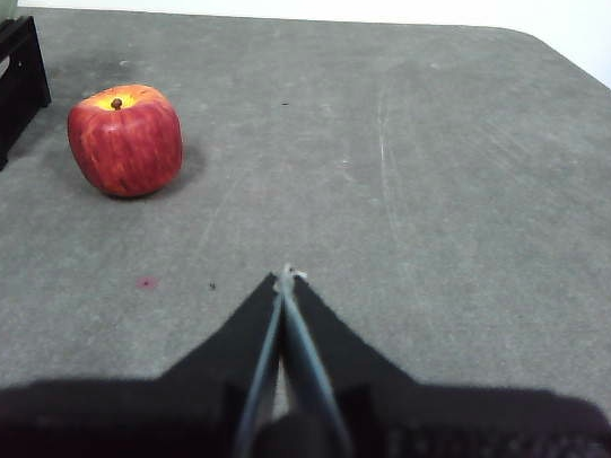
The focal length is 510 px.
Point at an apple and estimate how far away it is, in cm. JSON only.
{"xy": [123, 131], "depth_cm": 31.6}
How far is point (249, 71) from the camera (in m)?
0.56
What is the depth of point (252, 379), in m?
0.08
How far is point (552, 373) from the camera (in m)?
0.26
